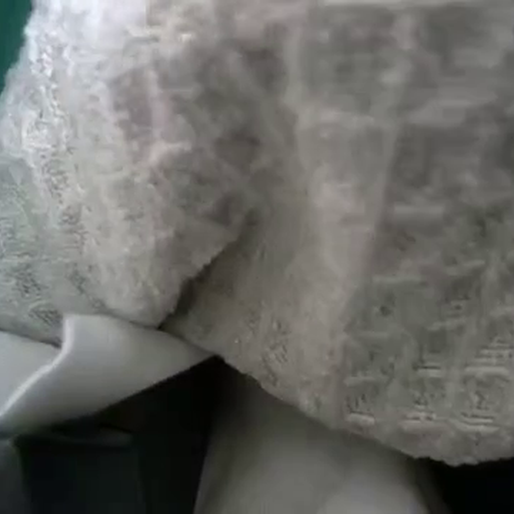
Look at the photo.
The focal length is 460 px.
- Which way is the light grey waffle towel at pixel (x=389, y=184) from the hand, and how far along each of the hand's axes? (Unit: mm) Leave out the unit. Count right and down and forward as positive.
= 4, -46, -46
